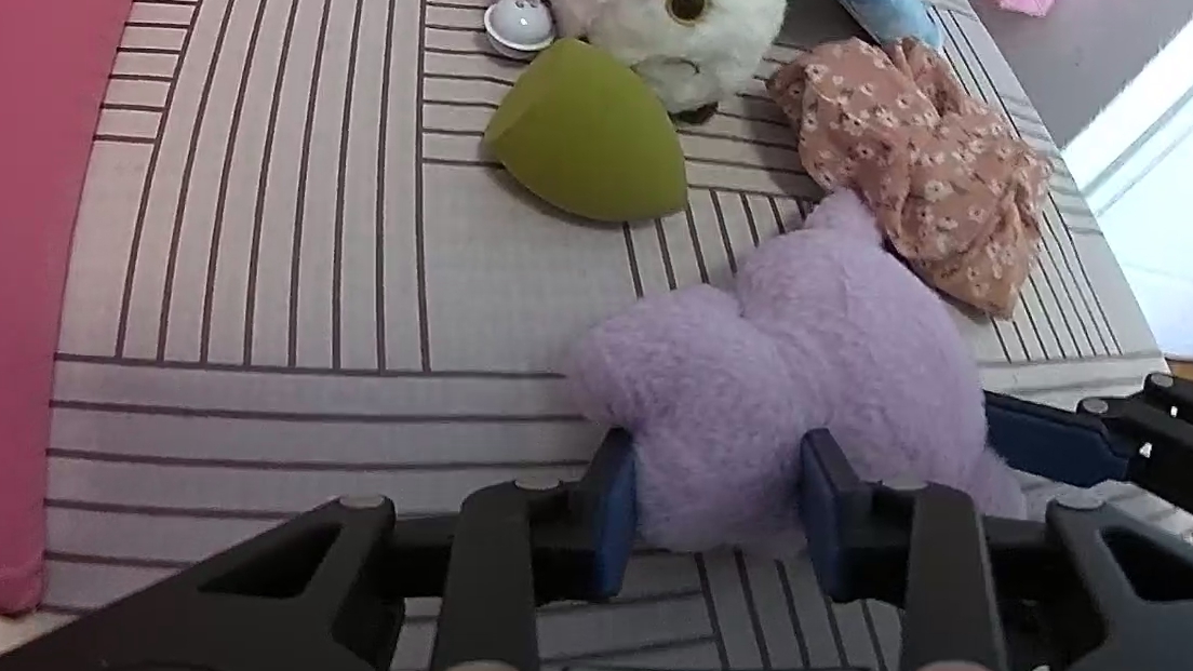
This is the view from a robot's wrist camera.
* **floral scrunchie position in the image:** [926, 158]
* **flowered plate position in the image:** no flowered plate in view
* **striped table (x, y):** [299, 287]
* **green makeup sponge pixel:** [591, 136]
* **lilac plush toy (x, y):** [796, 374]
